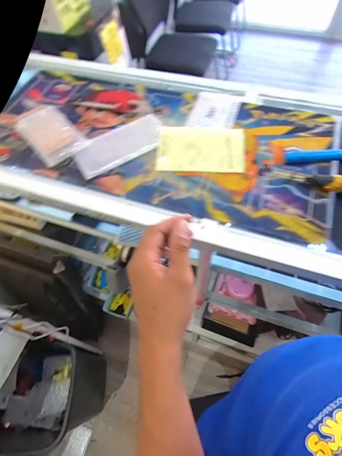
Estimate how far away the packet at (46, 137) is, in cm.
51.6
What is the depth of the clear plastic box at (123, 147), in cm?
49.8
